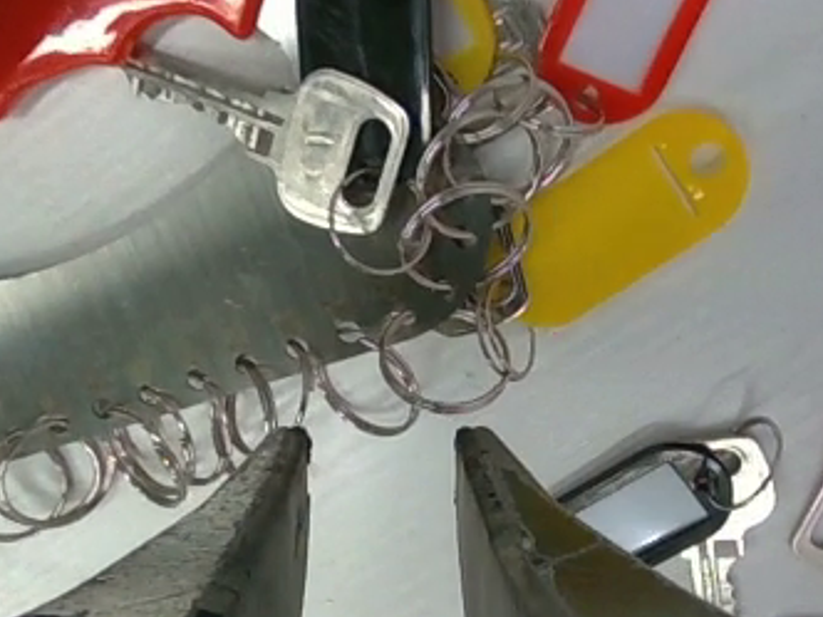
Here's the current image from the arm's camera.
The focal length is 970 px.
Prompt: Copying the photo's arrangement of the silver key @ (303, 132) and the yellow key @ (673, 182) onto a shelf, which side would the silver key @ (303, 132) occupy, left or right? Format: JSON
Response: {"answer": "left"}

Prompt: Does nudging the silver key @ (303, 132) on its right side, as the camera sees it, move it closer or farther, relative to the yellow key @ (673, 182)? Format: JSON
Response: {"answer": "farther"}

